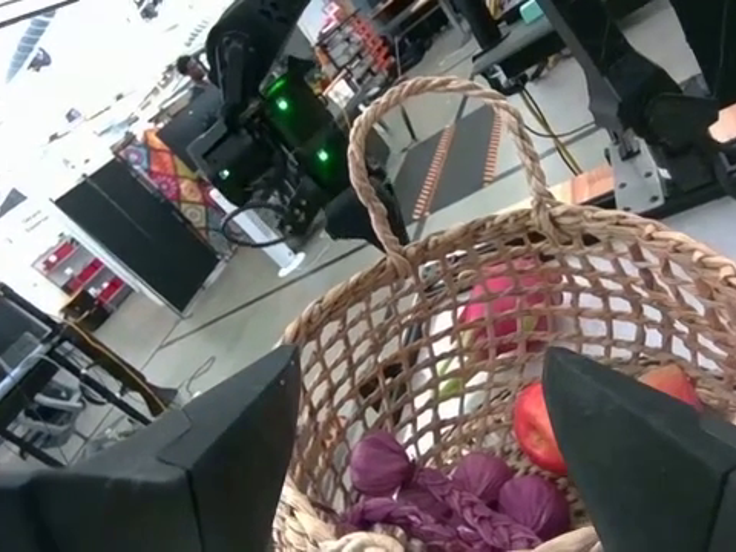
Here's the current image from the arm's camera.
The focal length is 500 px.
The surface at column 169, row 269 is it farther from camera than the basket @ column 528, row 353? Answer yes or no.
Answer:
yes
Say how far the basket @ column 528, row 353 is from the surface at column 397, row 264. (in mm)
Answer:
Looks like 159 millimeters.
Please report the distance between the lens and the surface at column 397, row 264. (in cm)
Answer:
Looks like 37 centimeters.
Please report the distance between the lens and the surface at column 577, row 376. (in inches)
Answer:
Roughly 4 inches.
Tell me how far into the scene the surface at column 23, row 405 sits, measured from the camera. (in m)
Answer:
2.80 meters, roughly.
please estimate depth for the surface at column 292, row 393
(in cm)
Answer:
Roughly 10 centimeters from the viewpoint.
